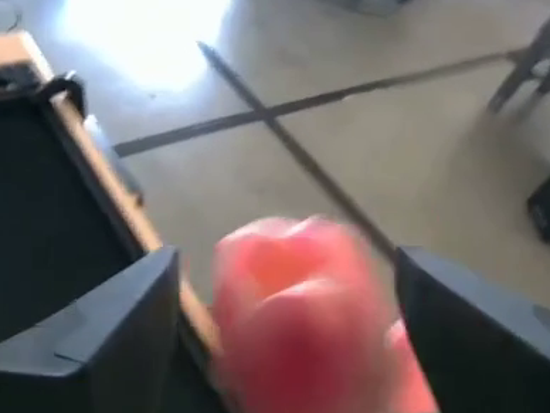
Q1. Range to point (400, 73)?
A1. ~2.69 meters

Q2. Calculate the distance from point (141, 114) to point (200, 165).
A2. ~0.37 meters

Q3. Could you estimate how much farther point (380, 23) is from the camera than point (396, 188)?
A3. ~1.03 meters

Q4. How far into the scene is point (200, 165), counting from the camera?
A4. ~1.81 meters

